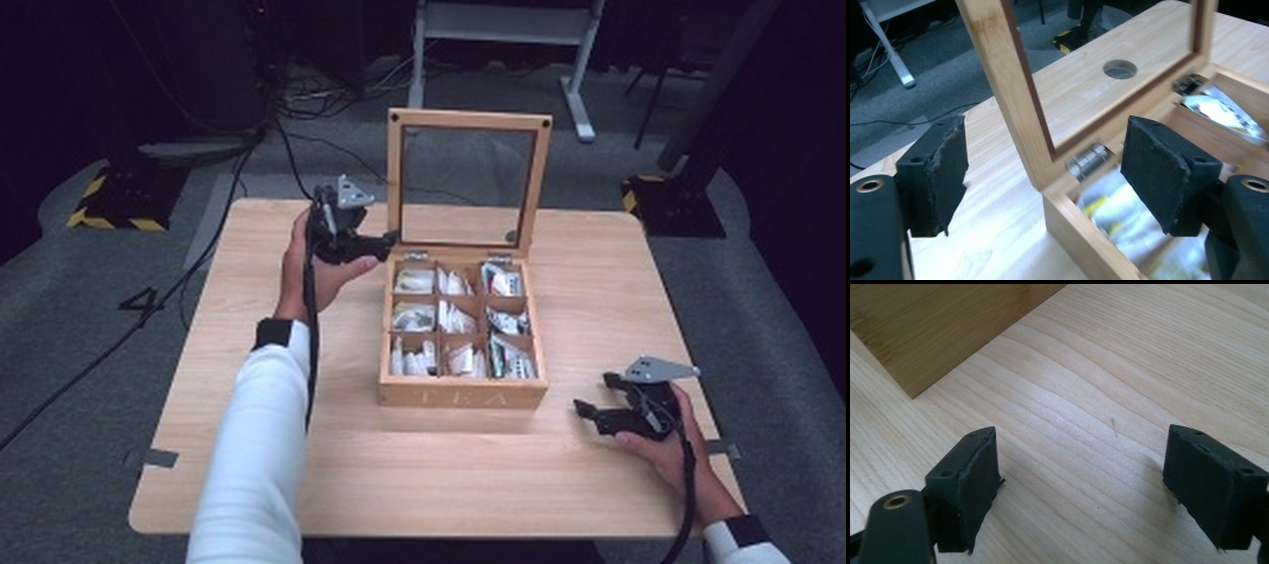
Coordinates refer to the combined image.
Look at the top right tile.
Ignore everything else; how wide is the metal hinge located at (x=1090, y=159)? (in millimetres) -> 17 millimetres
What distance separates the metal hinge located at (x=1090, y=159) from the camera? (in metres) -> 0.201 metres
